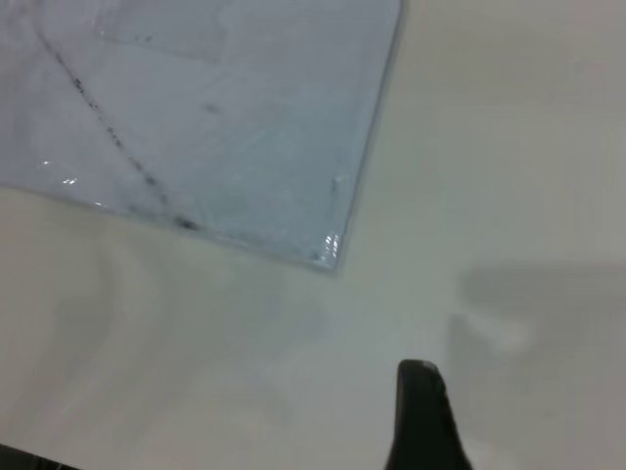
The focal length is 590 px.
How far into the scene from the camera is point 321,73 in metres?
0.379

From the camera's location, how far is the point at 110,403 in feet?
1.274

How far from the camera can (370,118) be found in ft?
1.218

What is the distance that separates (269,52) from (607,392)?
0.939 feet

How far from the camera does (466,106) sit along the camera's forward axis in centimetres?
36.1

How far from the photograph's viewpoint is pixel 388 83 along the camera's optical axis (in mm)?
371

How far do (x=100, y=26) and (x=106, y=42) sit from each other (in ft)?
0.040

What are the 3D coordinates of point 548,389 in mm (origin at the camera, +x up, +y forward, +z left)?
(-85, 340, -136)

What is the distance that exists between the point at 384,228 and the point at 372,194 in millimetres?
23

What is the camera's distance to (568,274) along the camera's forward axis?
34.3 centimetres

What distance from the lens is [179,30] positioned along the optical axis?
1.308 feet

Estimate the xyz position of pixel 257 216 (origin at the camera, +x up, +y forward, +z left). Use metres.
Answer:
(0.015, 0.379, 0.032)

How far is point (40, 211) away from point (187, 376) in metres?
0.151

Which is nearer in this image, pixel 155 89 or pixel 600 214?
pixel 600 214

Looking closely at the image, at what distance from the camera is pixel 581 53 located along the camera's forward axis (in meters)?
0.352

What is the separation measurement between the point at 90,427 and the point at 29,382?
53 mm

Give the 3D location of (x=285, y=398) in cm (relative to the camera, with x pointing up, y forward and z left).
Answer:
(-9.7, 36.7, 1.4)

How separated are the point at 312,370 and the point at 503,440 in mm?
116

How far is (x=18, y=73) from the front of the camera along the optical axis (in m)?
0.418

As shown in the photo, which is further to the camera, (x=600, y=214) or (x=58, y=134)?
(x=58, y=134)
